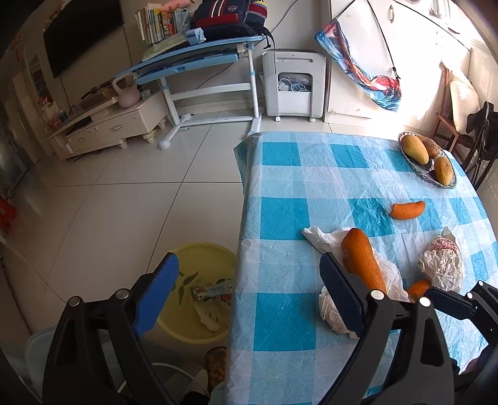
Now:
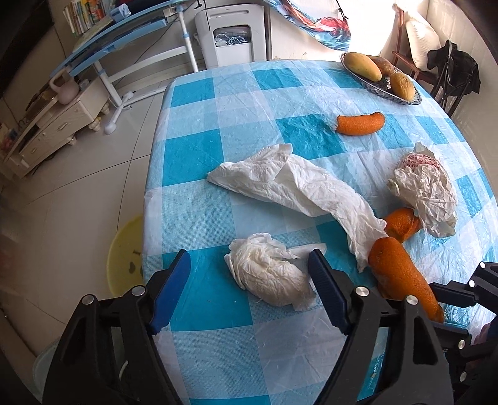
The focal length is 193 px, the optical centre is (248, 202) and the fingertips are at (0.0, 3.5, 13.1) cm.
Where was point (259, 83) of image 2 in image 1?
[336, 159]
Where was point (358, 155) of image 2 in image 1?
[401, 236]
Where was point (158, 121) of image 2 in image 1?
[253, 176]
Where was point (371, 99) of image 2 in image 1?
[417, 184]
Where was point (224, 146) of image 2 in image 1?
[310, 216]
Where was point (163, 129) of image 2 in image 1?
[258, 186]
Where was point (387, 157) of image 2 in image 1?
[421, 238]
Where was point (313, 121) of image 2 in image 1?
[374, 205]
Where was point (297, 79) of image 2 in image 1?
[364, 159]
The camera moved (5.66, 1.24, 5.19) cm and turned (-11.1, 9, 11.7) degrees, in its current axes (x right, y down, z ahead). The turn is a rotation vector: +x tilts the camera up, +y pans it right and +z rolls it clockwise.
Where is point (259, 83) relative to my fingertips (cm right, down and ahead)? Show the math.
Same point in image 1: (336, 159)
Lens distortion: too large to triangulate
Estimated depth ≈ 21.0 cm
Right of the camera ≈ 1.5 cm
Down from the camera ≈ -15.1 cm
From the fingertips = (right, down, depth) − fingertips = (1.5, -15.1, 21.0) − (0.0, 3.5, 13.1) = (1.5, -18.6, 7.9) cm
Between the fingers? no
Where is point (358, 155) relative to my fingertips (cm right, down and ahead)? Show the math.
Same point in image 1: (401, 236)
Lens distortion: too large to triangulate
Estimated depth ≈ 15.4 cm
Right of the camera ≈ 10.3 cm
Down from the camera ≈ -4.4 cm
From the fingertips = (right, down, depth) − fingertips = (10.3, -4.4, 15.4) − (0.0, 3.5, 13.1) = (10.3, -7.9, 2.3) cm
Between the fingers? no
